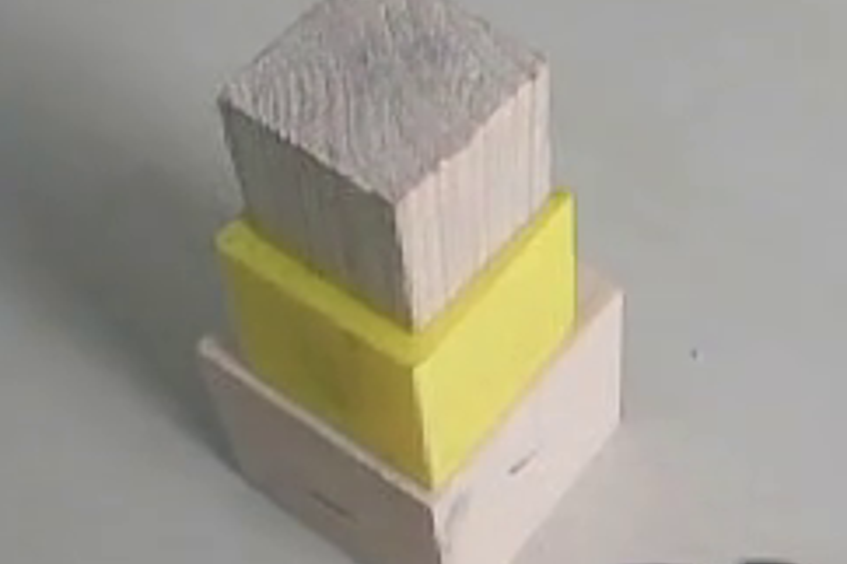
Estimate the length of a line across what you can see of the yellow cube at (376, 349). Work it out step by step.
Real size ≈ 8.0 cm
Edges: (246, 361), (566, 333)
Apparent size = √((566 - 246)² + (361 - 333)²) = 321 px
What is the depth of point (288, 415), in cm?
44.4
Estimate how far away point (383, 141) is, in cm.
34.9
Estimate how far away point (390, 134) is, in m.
0.351
